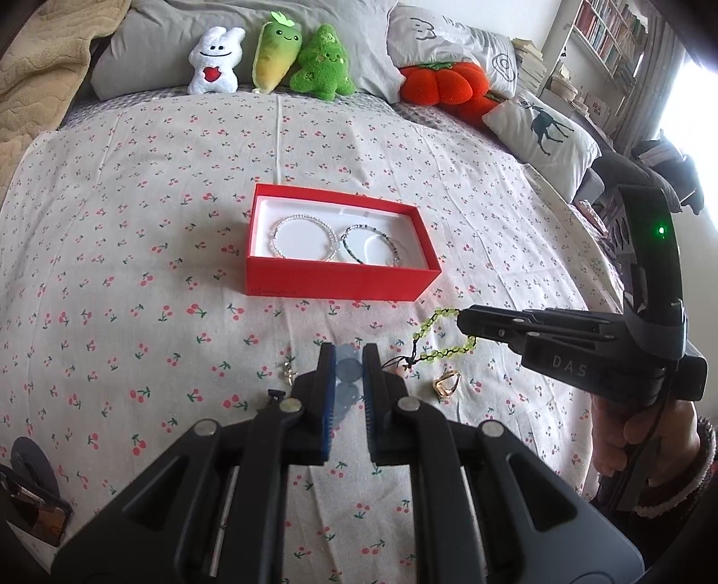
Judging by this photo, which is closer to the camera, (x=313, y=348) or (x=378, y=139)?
(x=313, y=348)

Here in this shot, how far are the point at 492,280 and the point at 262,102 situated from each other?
0.480 meters

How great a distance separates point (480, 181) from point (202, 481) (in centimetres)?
61.2

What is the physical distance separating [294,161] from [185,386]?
33.1 centimetres

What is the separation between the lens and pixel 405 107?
729mm

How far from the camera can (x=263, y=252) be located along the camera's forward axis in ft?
0.752

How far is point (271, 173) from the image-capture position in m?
0.347

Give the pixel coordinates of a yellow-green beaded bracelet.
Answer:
[442, 333]

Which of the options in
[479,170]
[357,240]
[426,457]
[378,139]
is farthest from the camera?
[479,170]

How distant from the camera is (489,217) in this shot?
452 mm

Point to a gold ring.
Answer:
(447, 384)

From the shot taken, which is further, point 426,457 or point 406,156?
point 406,156

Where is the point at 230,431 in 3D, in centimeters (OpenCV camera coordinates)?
(-3.4, 4.4, 6.8)

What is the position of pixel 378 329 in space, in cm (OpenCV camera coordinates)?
(3.0, 4.4, 25.9)

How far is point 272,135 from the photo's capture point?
378 mm

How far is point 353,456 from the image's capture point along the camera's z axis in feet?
0.596

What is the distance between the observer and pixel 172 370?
0.583 feet

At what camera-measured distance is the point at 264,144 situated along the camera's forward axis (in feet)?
1.211

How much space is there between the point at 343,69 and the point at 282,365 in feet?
2.116

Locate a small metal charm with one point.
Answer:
(287, 373)
